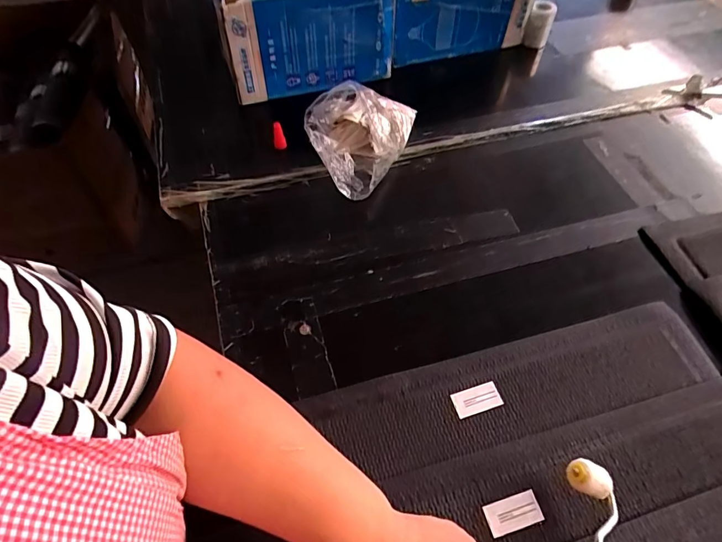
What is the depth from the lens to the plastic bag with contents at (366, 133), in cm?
65.1
